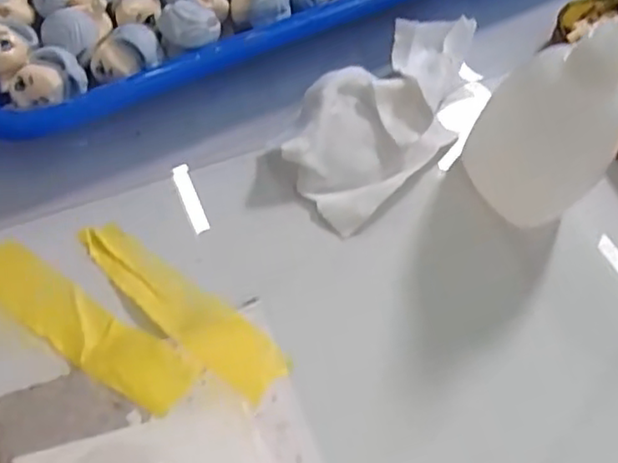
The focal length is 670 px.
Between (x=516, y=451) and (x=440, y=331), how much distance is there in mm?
41

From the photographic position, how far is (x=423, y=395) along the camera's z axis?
22.9 cm

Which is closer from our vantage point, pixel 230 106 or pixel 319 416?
pixel 319 416

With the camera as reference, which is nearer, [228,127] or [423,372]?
[423,372]

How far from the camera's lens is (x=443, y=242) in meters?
0.255

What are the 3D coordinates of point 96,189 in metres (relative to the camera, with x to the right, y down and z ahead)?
(-0.080, -0.015, 0.244)

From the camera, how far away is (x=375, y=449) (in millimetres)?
217

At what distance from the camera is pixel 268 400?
0.699 feet

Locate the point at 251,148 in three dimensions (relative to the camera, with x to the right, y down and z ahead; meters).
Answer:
(-0.023, -0.033, 0.263)

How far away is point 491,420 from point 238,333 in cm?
8.3

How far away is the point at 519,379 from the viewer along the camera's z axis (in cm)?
23.6

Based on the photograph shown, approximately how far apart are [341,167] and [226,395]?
0.307 feet

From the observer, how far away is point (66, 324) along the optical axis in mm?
215

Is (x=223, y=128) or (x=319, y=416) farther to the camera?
(x=223, y=128)

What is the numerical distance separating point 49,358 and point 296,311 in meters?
0.081

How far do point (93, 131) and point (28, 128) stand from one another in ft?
0.075

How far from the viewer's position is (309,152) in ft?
0.803

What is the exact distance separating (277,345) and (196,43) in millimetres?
115

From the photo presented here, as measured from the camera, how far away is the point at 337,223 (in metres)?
0.248

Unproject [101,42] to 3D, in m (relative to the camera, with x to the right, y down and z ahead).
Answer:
(-0.080, -0.072, 0.243)

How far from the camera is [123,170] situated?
9.73 inches
